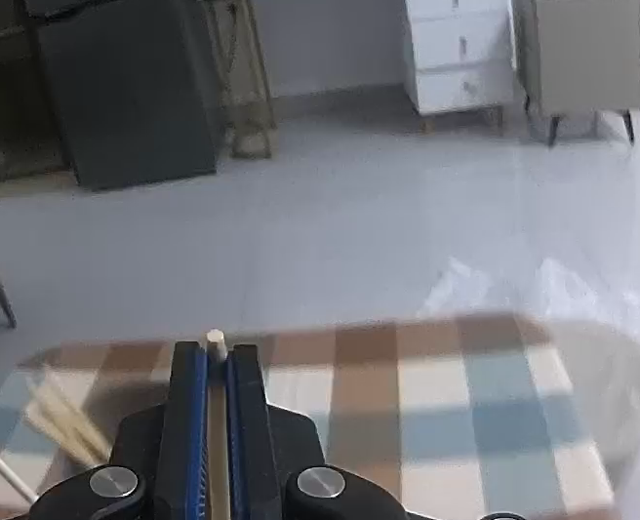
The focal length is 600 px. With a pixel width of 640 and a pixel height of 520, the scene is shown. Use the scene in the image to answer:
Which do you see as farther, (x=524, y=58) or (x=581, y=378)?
(x=524, y=58)

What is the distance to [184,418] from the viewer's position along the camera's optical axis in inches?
3.77

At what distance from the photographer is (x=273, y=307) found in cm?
130.0

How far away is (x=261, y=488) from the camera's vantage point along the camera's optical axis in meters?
0.080

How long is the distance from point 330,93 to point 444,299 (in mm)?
1406

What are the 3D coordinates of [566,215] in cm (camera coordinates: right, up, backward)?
(63.8, 10.2, -145.6)

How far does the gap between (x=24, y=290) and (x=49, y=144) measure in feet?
2.512

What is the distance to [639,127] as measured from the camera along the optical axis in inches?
73.23

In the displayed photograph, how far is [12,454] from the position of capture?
1.674 feet

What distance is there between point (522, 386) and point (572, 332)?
337mm

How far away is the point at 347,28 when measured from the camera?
7.411 feet

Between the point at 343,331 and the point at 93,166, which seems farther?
the point at 93,166

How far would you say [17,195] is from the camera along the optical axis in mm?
2055

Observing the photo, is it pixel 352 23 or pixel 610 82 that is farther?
pixel 352 23

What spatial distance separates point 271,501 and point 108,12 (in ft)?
6.127

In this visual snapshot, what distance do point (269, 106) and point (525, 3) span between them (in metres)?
1.078

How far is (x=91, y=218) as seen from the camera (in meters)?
1.812

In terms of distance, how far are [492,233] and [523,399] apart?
980 mm

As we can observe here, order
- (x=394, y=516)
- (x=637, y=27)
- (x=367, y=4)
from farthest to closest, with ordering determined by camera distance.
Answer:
(x=367, y=4) > (x=637, y=27) > (x=394, y=516)

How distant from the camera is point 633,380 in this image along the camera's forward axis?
0.709 metres

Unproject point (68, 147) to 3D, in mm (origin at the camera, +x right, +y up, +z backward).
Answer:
(-844, 375, -1880)

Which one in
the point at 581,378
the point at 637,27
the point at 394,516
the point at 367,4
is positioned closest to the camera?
the point at 394,516

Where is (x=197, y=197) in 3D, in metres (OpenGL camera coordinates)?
(-0.381, 0.194, -1.845)
